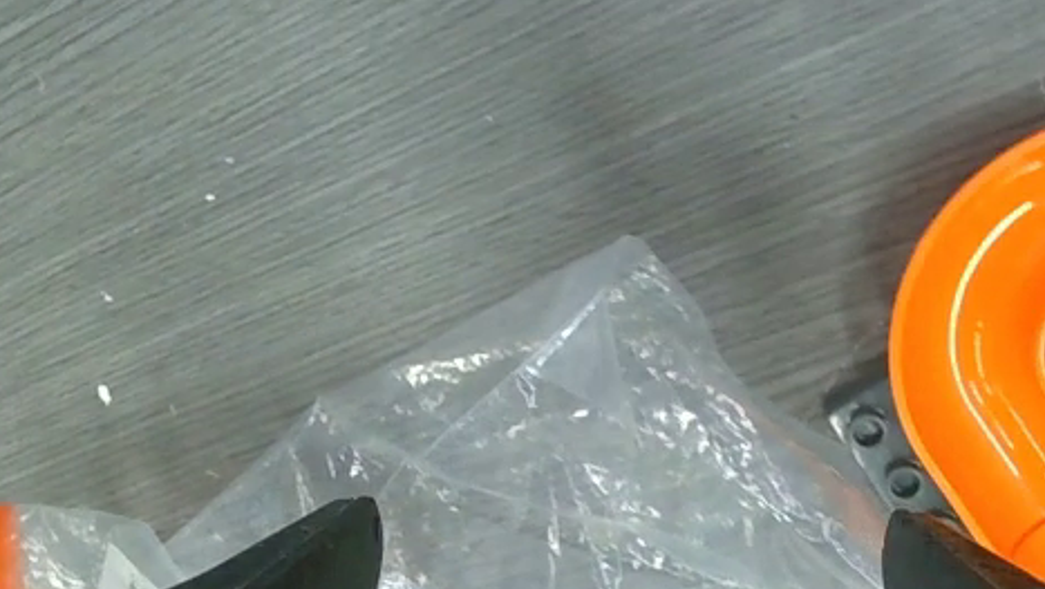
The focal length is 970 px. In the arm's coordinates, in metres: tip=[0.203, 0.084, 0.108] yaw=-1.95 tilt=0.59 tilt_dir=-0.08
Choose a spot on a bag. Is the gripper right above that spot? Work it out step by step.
Bag: at (585, 529)
Spot straight below the gripper: (709, 361)
Error right in the picture ~ -0.032 m
Error up in the picture ~ -0.047 m
Picture right, in the arm's axes = (cos(yaw), sin(yaw)) = (cos(-1.95), sin(-1.95)) = (-0.370, -0.929)
Picture up, in the arm's axes = (-sin(yaw), cos(yaw)) = (0.929, -0.370)
Move = error right * picture right + error up * picture up = -0.032 * (-0.370, -0.929) + (-0.047) * (0.929, -0.370) = (-0.032, 0.047) m
Goal = tip + move = (0.203, 0.084) + (-0.032, 0.047) = (0.171, 0.131) m
Length of the move = sqrt((-0.032)**2 + 0.047**2) = 0.057 m
Lined up (within 0.02 m)? 0.057 >= 0.02, so no
